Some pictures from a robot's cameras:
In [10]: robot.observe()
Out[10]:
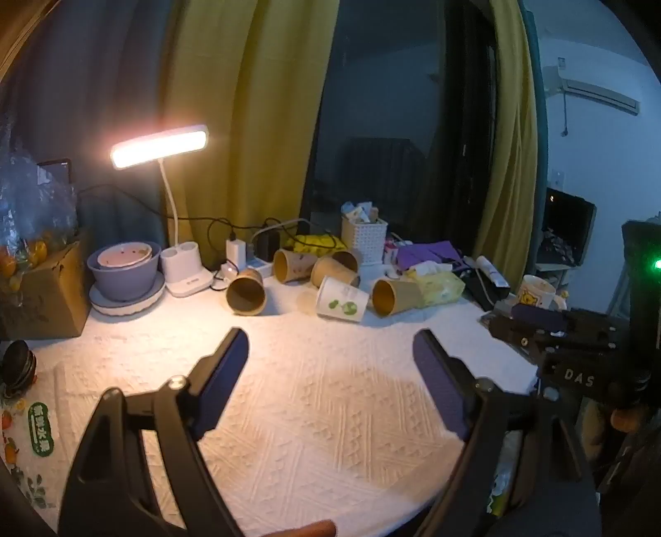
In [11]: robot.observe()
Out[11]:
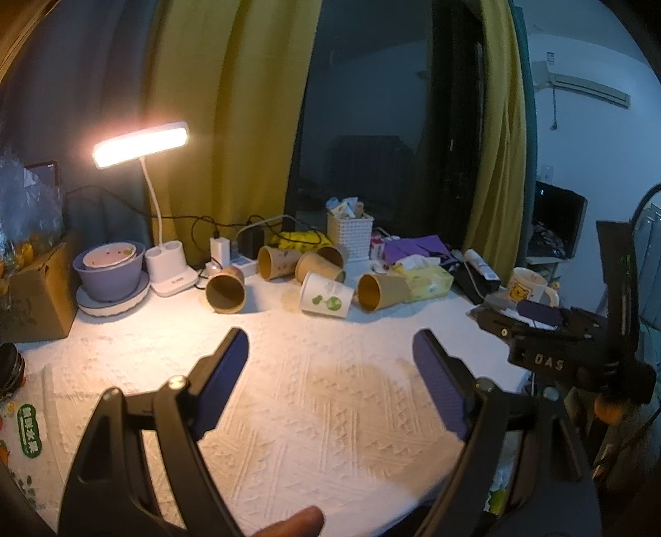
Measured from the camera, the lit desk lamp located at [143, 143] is 255 mm away.
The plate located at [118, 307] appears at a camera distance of 325 mm.
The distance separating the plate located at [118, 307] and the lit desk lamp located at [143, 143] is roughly 276 mm.
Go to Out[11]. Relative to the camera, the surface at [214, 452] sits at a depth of 182 mm.
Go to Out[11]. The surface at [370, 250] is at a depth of 680 mm.
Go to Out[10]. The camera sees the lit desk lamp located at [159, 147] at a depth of 271 mm.
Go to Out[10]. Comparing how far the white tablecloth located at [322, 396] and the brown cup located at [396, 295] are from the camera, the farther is the brown cup.
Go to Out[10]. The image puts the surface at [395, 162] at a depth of 916 mm.
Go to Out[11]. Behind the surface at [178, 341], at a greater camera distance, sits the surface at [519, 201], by 589 mm.
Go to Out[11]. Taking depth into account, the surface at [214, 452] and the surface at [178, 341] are 192 mm apart.
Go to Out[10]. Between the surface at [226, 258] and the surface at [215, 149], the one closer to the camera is the surface at [215, 149].
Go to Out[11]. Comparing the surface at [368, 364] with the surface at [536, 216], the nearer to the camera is the surface at [368, 364].
